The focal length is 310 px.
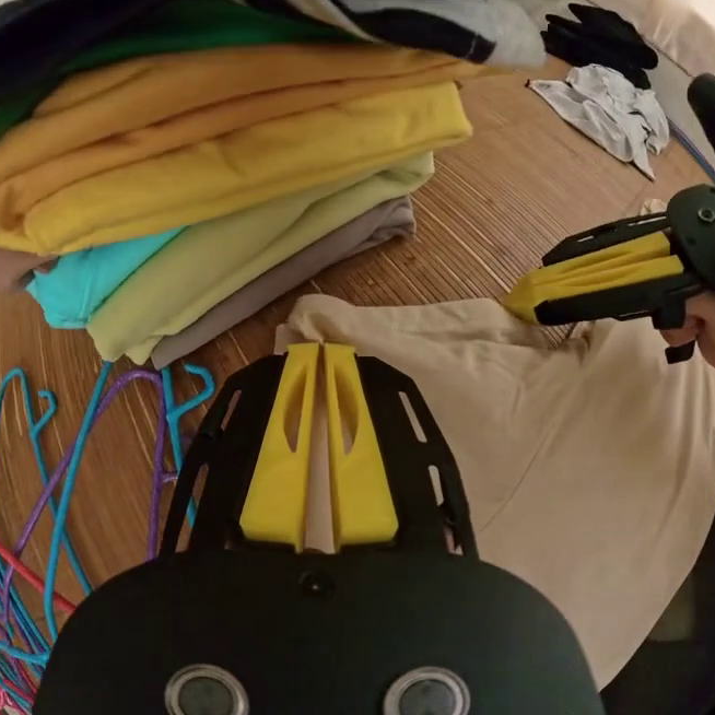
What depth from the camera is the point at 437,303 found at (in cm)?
21.8

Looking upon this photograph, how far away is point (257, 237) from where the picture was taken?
15.0 cm

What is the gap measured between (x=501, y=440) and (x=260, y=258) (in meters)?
0.176

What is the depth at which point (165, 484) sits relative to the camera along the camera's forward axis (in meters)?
0.164

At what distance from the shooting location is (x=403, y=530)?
6.4 centimetres

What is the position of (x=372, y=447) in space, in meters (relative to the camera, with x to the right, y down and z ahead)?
(0.004, 0.024, 0.081)

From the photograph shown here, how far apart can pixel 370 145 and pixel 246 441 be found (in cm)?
13.1

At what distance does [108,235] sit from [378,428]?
0.115 m

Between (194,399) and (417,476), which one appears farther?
(194,399)

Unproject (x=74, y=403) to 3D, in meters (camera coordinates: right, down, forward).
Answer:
(-0.219, 0.039, 0.176)

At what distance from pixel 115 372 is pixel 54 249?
5.80 inches

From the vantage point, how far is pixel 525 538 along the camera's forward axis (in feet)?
0.481

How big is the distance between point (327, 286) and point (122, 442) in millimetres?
186

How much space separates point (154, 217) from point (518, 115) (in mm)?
520

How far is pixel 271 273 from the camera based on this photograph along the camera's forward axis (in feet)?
0.609

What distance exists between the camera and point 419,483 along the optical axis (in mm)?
74

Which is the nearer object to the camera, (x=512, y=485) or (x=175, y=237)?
(x=175, y=237)

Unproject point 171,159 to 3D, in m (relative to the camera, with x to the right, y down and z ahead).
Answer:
(-0.063, -0.069, 0.081)

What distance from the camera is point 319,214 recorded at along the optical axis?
0.177 m

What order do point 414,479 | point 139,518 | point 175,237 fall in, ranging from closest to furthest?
point 414,479 < point 175,237 < point 139,518

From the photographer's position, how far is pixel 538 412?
173 millimetres

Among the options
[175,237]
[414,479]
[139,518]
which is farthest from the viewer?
[139,518]

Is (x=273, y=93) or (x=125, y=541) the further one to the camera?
(x=125, y=541)
